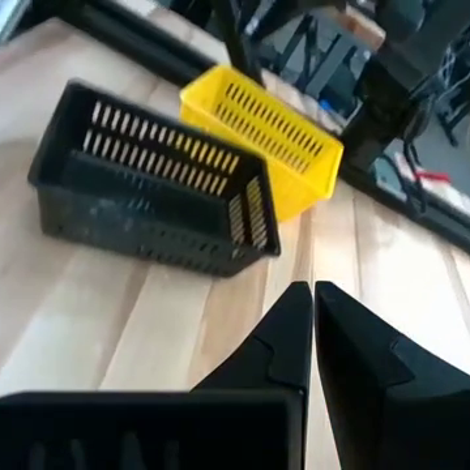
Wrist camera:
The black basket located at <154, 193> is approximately 0.155 m in width.
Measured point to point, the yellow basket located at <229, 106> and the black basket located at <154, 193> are 0.158 m apart.
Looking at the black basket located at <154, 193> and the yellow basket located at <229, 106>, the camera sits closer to the black basket.
